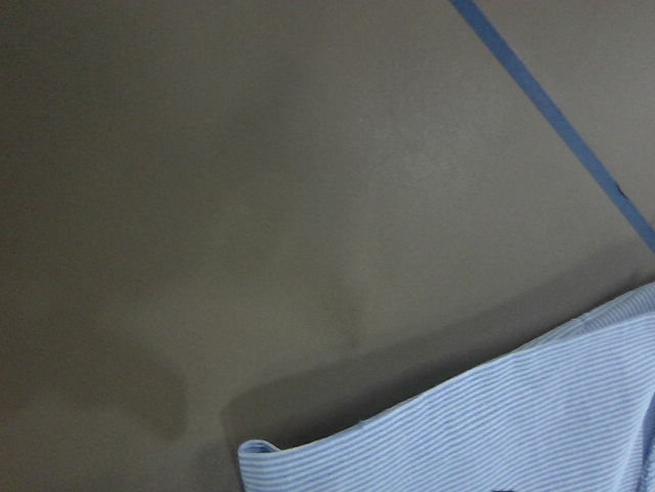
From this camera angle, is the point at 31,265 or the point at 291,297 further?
the point at 291,297

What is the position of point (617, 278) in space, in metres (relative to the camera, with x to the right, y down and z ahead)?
(0.160, 0.016, 0.263)

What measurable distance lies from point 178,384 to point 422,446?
9.6 cm

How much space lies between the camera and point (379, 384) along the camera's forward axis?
0.658 ft

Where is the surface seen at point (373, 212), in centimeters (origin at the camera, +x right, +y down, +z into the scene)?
(1.9, -1.5, 19.6)

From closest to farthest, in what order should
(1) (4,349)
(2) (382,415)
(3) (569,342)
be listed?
(1) (4,349)
(2) (382,415)
(3) (569,342)

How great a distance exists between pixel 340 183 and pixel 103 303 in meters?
0.096

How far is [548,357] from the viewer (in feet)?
0.718

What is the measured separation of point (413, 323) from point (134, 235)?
11.8 cm

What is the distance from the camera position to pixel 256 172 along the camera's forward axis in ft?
0.573

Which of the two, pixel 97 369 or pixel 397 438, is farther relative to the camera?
pixel 397 438

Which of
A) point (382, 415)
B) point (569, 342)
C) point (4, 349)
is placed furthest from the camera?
point (569, 342)

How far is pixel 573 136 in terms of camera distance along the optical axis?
0.794 feet

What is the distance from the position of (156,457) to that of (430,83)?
0.182m

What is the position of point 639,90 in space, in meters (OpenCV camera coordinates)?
(0.174, -0.088, 0.265)

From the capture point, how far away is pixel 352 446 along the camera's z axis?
6.77 inches

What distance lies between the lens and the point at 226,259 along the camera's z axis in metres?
0.171

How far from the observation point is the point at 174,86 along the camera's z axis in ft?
0.530

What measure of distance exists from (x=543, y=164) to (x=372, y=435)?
0.154 m

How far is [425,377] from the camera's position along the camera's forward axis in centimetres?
21.0

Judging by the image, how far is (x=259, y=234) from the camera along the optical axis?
17.6 centimetres

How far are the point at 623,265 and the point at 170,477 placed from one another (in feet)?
0.823

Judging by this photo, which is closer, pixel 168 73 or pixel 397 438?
pixel 168 73
